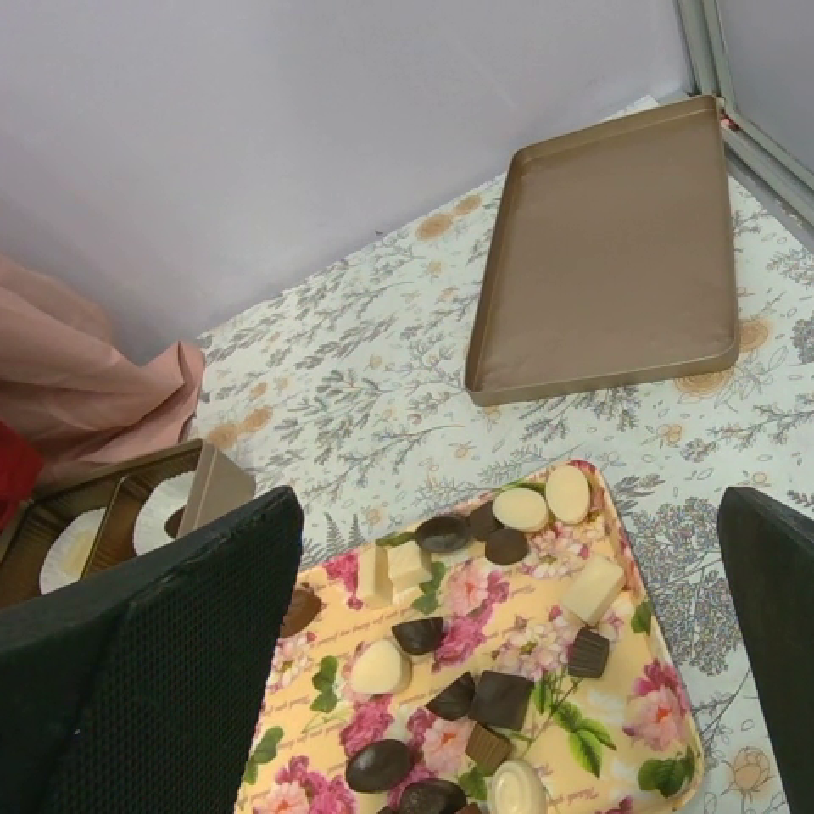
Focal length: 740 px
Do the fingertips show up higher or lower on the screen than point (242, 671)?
The fingertips are higher in the shot.
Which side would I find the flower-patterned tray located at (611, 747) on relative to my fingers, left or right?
In the photo, the flower-patterned tray located at (611, 747) is found to the right of the gripper.
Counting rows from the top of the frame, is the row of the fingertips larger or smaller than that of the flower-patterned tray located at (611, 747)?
The row number is smaller for the fingertips.
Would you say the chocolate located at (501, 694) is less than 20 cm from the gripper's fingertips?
No.
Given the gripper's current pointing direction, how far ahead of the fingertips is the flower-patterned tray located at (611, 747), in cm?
The approach depth from the fingertips to the flower-patterned tray located at (611, 747) is about 2.6 cm.
